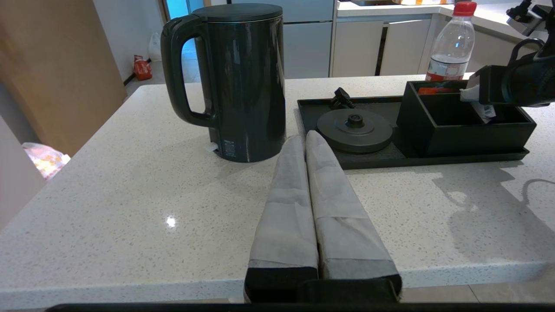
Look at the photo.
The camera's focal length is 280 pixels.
**Question:** Give a pixel on a black kettle, and its distance along the optical axis in millimeters. Not visible? Then just say "N/A".
**Answer:** <242, 82>, 402 mm

**Question:** Find a red-capped bottle. Give the pixel, then the depth in millimeters. Not visible? Then just say "N/A".
**Answer:** <451, 43>, 495 mm

